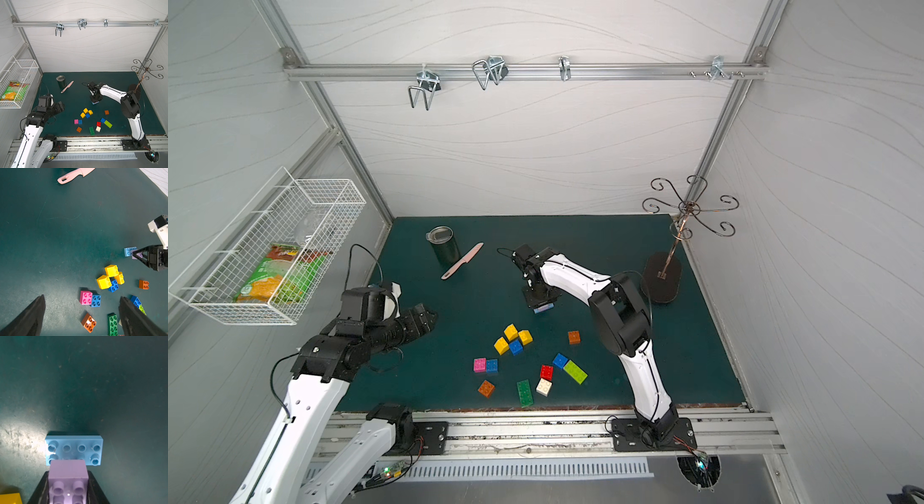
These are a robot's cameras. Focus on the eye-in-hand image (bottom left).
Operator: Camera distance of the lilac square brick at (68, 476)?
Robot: 7.6 cm.
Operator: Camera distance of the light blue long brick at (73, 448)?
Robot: 10.8 cm.
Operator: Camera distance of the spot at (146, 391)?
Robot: 12.2 cm.
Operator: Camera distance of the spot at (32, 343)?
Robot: 8.6 cm.
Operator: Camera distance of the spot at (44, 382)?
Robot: 9.7 cm.
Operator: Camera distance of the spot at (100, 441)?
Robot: 11.4 cm.
